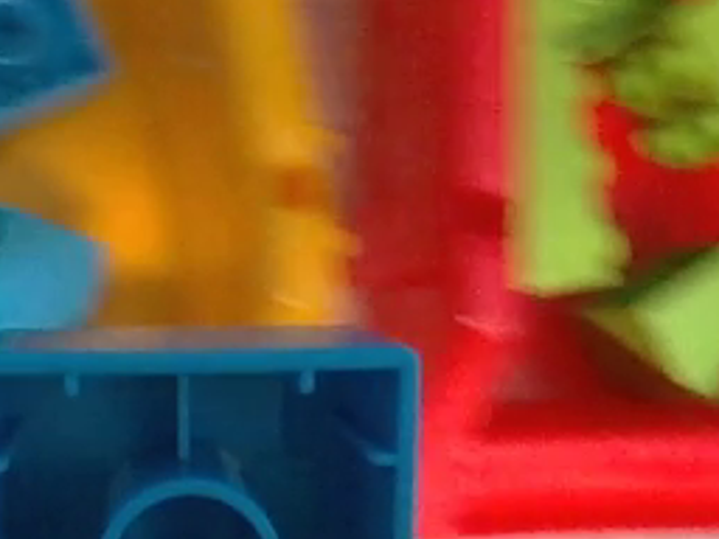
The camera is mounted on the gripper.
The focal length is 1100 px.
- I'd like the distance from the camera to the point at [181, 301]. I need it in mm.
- 219 mm, roughly.
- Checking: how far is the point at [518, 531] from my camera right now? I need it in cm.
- Its depth is about 20.9 cm.
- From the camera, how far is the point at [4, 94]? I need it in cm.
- Depth: 19.8 cm.
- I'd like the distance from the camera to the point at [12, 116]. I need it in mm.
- Approximately 197 mm.
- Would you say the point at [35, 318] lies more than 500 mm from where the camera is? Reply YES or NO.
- NO
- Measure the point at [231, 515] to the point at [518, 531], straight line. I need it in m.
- Looks like 0.136 m.
